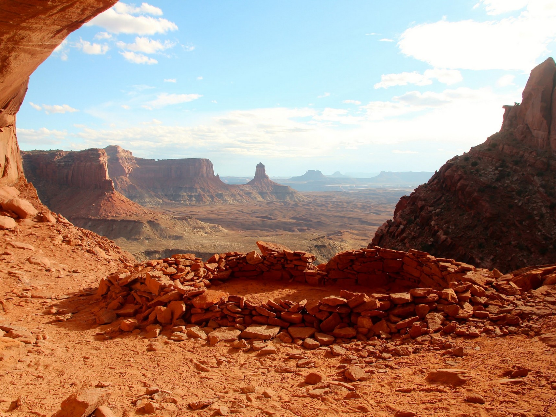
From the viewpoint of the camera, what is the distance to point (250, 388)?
5480mm

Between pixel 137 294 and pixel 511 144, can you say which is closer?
pixel 137 294

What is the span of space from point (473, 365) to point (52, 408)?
6653 millimetres

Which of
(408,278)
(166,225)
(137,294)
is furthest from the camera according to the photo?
(166,225)

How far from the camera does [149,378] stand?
5922 mm

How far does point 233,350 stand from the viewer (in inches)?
284

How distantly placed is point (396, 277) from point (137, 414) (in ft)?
32.2

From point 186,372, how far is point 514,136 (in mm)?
38118

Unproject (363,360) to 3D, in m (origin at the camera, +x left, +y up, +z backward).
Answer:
(-1.65, -2.91, -6.35)

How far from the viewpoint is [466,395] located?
15.1 ft

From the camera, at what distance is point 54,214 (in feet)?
57.0

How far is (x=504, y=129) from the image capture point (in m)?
34.7

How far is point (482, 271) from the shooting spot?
1025 cm

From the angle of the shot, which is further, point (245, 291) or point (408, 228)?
point (408, 228)

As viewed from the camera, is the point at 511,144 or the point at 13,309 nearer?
the point at 13,309

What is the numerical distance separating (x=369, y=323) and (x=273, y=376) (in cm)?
282

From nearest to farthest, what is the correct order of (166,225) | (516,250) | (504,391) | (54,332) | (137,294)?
(504,391) → (54,332) → (137,294) → (516,250) → (166,225)

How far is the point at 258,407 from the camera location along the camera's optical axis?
4.88m

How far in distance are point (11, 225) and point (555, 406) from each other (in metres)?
17.8

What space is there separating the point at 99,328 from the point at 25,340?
1756mm

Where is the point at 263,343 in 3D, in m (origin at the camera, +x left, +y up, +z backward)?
(0.33, -3.02, -7.36)

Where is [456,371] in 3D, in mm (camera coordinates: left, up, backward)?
(-2771, -2540, -5153)

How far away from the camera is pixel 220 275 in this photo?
1221cm
